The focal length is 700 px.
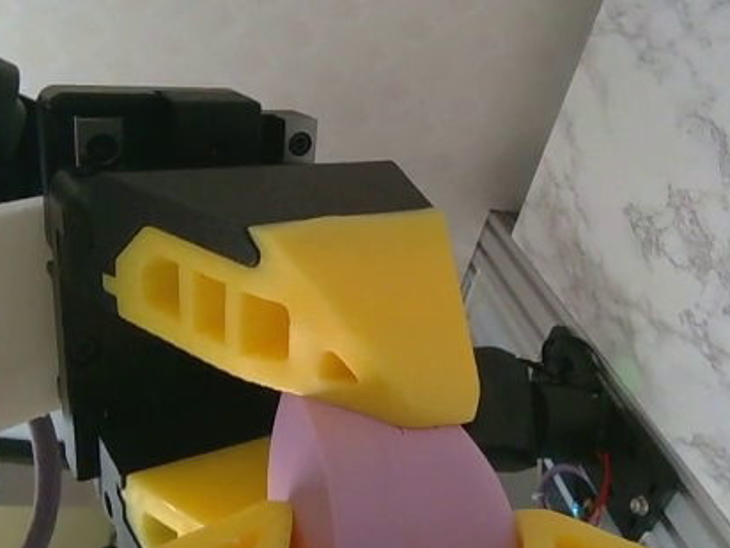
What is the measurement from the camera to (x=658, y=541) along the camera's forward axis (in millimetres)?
497

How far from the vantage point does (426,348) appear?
0.096 metres

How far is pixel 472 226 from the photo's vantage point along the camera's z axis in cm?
82.5

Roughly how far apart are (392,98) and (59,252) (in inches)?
24.23

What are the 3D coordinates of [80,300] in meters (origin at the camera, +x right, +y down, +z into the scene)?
(-0.058, 0.005, 0.145)

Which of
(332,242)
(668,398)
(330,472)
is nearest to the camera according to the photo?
(330,472)

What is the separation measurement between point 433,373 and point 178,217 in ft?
0.154

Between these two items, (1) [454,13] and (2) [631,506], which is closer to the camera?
(2) [631,506]

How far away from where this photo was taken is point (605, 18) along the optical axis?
2.108 feet

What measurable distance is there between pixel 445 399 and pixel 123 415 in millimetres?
91

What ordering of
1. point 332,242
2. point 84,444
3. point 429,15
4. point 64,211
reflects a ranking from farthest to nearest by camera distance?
point 429,15
point 84,444
point 64,211
point 332,242

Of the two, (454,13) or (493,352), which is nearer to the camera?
(493,352)

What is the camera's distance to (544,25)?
28.24 inches

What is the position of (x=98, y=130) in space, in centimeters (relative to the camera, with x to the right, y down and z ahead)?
(-5.3, -2.9, 14.1)

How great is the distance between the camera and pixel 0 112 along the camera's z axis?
0.637 feet

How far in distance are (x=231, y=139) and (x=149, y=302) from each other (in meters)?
0.046

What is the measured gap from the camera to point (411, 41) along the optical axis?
2.285 feet

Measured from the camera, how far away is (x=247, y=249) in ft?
0.336

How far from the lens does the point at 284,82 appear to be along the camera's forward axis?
27.17 inches

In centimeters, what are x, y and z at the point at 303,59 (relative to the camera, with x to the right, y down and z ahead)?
(-5.9, -20.8, 68.3)

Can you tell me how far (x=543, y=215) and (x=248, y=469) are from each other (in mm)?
610

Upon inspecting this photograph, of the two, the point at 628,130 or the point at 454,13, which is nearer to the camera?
the point at 628,130
